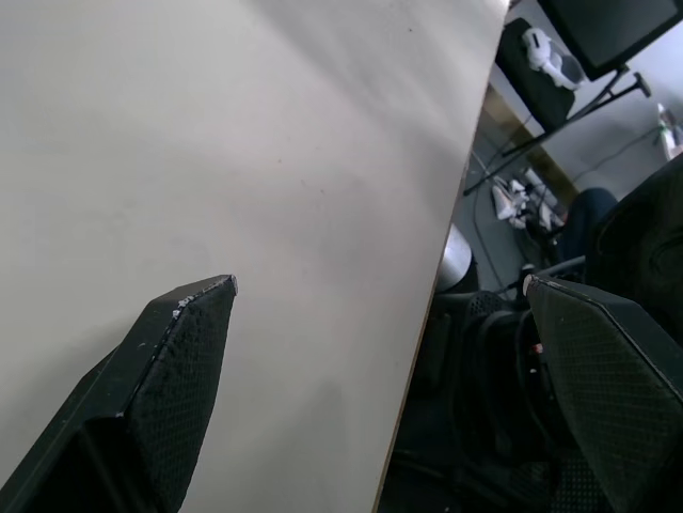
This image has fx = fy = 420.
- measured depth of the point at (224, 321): 0.092 metres
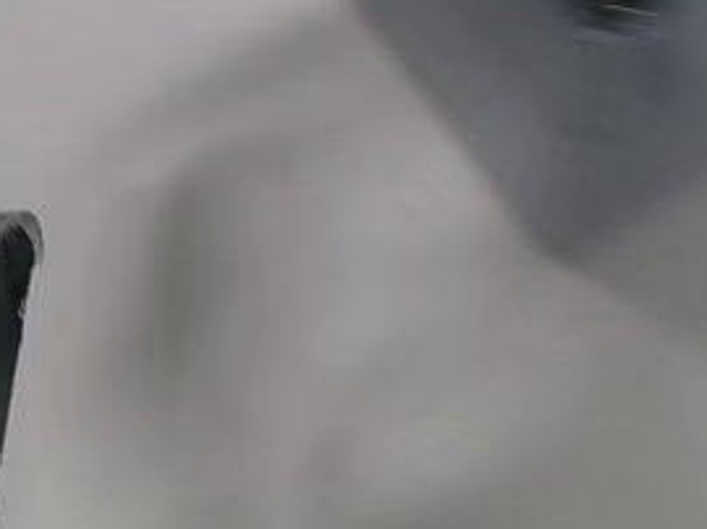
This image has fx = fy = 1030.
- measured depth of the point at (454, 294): 0.130 metres
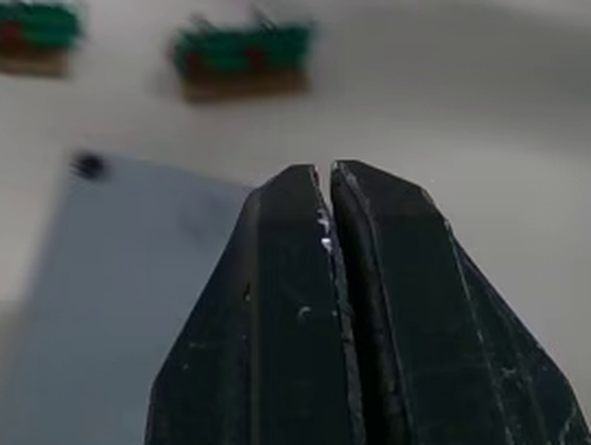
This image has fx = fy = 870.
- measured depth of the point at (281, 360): 0.064 metres
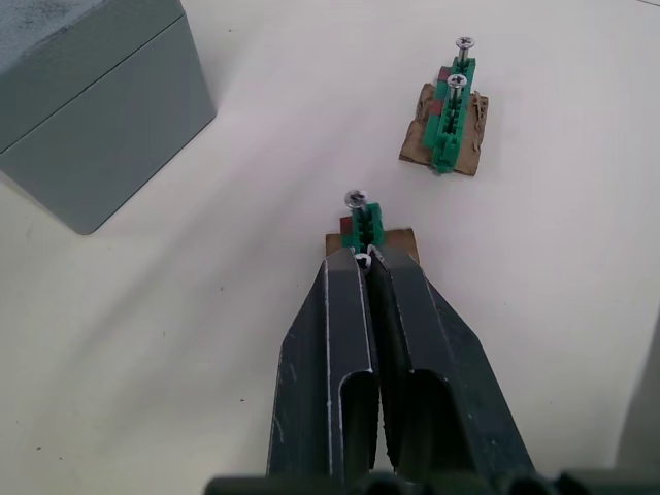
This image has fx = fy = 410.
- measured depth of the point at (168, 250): 0.137 metres
